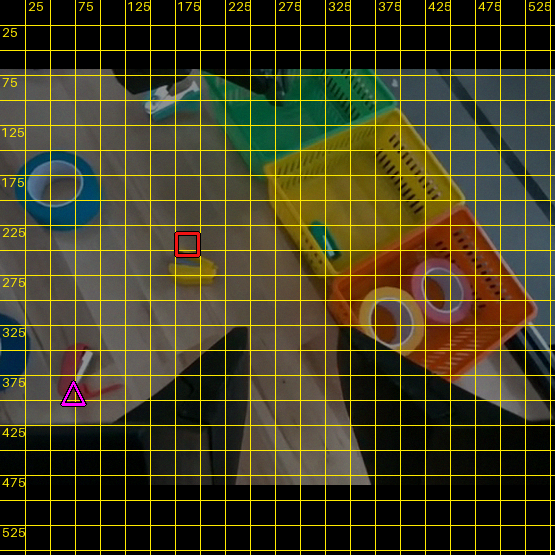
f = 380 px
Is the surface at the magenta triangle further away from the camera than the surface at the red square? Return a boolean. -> false
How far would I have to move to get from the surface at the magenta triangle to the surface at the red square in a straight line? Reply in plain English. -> 14.9 cm or so.
